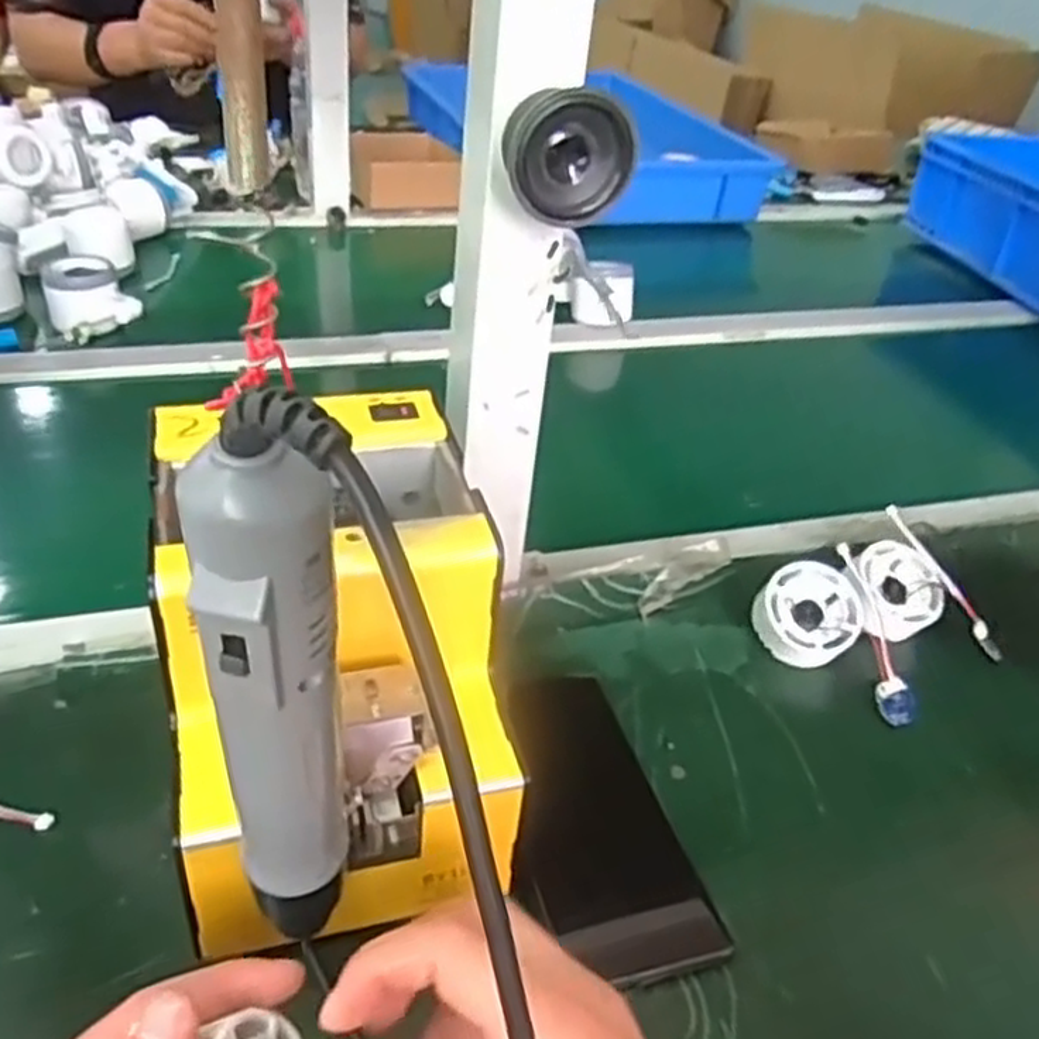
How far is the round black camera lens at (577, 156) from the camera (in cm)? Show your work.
Edge pixels: (568, 87), (568, 227)
Physical span ≈ 5.9 cm
Apparent span = 227 − 87 = 140 px
Focal length ≈ 950 px
Distance from the camera = focal length × physical span / apparent span = 950 × 5.9 / 140 = 40.0 cm
